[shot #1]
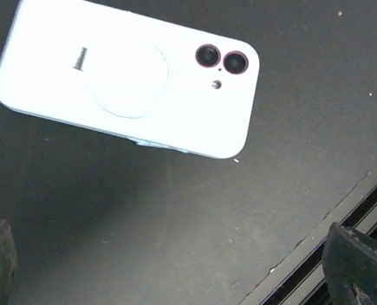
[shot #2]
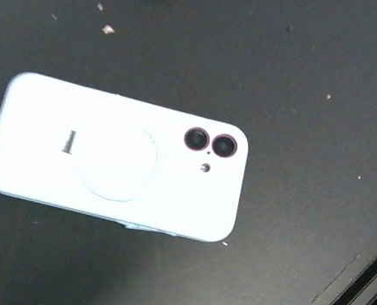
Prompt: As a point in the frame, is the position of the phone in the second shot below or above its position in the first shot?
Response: below

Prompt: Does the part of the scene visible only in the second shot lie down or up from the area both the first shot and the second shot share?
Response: up

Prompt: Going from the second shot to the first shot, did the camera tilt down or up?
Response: down

